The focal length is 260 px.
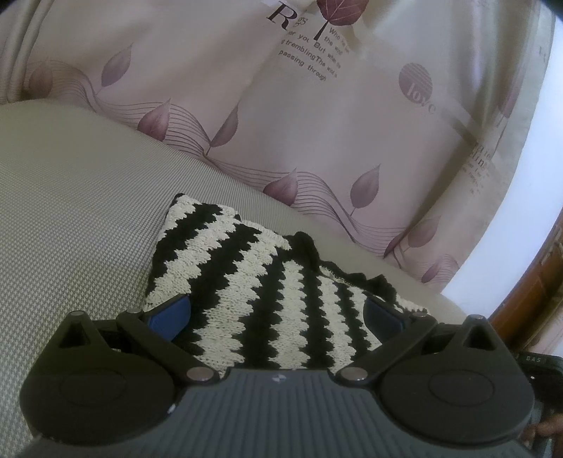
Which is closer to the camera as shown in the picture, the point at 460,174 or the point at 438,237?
the point at 460,174

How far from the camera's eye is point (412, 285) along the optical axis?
0.504 metres

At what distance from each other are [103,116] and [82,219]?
0.318m

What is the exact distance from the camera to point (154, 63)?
1.067 feet

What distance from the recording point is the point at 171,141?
394 millimetres

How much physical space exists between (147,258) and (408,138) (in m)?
0.452

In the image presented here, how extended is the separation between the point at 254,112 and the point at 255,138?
42 millimetres

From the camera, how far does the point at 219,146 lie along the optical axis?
0.393 metres

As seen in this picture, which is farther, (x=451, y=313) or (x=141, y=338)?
(x=451, y=313)

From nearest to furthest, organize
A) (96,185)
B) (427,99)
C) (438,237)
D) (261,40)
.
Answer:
(96,185) → (261,40) → (427,99) → (438,237)

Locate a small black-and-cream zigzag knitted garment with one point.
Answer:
(267, 282)

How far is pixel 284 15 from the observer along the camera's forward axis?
0.303 metres

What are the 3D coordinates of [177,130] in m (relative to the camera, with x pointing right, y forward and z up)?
(-0.167, 0.386, 0.173)

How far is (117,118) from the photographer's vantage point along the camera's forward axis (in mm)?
363

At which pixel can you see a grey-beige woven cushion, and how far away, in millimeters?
(70,229), 150 millimeters

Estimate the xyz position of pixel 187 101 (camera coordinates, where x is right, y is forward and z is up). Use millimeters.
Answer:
(-148, 364, 217)

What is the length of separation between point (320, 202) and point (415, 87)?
28.2 cm

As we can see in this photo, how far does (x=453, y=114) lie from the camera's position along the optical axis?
0.382 m

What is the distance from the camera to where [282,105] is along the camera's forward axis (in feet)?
1.165
